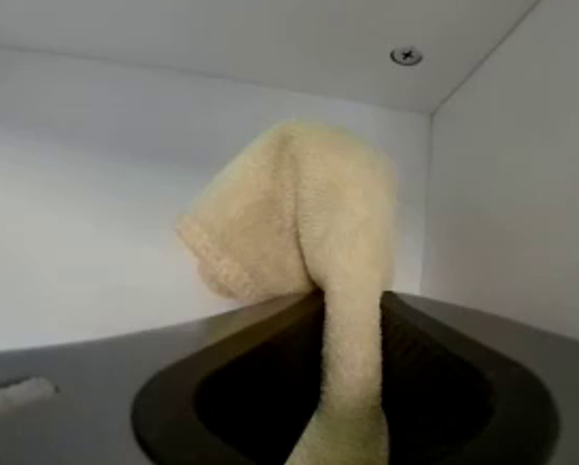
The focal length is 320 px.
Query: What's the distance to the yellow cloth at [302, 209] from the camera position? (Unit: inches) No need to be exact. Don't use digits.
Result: four inches
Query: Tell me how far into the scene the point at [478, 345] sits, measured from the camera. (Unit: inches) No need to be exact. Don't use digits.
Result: three inches
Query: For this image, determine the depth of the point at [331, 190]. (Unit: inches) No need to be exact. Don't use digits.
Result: four inches
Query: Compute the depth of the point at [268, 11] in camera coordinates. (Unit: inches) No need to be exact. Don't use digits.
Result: four inches
